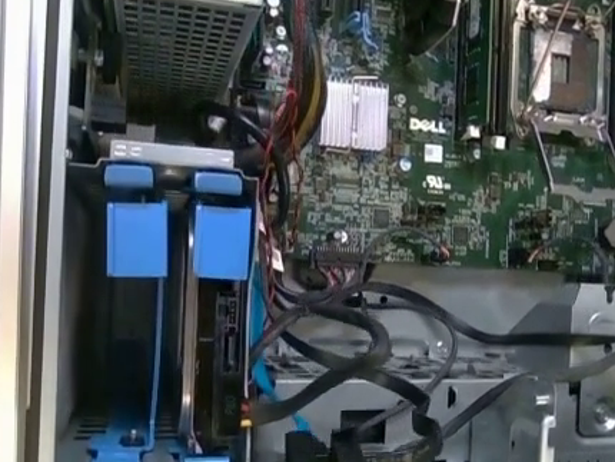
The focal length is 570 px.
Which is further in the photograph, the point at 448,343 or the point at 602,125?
the point at 602,125

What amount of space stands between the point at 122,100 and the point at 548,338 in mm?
253

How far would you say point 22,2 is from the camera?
33.7cm

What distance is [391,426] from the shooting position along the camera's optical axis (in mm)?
277

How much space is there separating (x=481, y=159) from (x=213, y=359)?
26.1 cm

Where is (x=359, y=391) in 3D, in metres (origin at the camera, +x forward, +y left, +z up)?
(0.276, -0.026, -0.079)

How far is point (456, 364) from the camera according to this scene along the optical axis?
34.4cm

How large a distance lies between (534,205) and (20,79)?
13.52 inches

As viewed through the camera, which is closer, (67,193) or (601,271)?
(67,193)

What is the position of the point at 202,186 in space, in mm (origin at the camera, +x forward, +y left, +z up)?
(200, 37, 15)

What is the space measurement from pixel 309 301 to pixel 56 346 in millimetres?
185

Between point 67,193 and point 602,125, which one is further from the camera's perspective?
point 602,125

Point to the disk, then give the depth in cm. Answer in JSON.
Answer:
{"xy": [210, 345], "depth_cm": 20.5}

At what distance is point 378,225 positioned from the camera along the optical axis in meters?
0.37

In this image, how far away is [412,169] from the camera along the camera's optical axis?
1.242 ft

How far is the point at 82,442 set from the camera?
0.704ft

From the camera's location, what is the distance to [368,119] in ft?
1.19

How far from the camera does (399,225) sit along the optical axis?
0.37 meters
